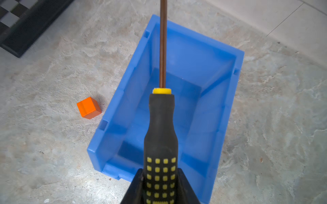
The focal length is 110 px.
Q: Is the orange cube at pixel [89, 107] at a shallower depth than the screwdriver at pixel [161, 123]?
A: No.
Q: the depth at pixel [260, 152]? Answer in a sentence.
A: Along the camera's viewing axis, pixel [260, 152] is 25.6 centimetres out.
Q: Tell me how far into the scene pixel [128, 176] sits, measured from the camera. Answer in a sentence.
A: Relative to the camera, pixel [128, 176] sits at a depth of 18.0 centimetres.
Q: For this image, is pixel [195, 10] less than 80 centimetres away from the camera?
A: Yes.
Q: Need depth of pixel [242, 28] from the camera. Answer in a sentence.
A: The distance between the lens and pixel [242, 28] is 32.5 centimetres.
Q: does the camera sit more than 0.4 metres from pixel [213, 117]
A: No.
